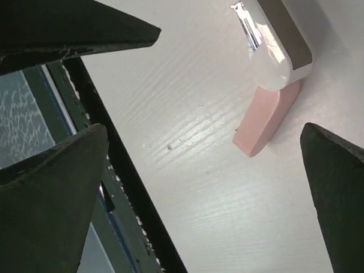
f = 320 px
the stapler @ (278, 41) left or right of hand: right
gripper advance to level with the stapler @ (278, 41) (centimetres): 4.5
